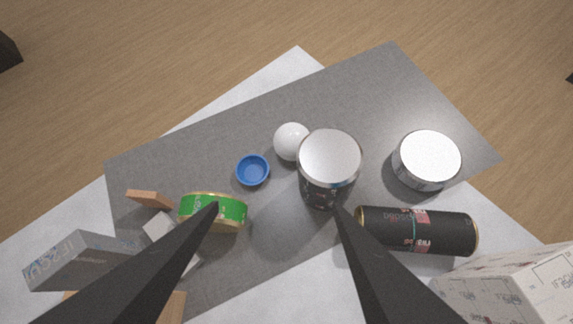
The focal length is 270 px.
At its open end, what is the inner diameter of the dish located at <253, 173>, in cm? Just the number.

4.5

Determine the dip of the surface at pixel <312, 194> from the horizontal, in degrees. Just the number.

90

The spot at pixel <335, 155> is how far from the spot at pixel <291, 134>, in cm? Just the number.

9.5

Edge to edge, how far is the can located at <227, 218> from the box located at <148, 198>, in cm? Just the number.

3.6

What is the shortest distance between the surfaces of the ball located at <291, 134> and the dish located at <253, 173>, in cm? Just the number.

1.9

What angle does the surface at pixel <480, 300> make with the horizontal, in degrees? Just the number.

90

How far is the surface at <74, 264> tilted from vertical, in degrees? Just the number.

0

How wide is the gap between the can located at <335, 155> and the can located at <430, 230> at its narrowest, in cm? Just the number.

1.6

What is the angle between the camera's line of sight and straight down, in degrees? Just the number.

25

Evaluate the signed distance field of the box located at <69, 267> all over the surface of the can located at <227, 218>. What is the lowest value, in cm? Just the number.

7.0

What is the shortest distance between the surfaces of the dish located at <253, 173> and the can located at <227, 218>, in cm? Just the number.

3.2

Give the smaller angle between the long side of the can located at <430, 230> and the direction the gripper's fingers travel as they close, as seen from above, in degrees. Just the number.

5

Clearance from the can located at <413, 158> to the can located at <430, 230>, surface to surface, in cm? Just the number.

3.4

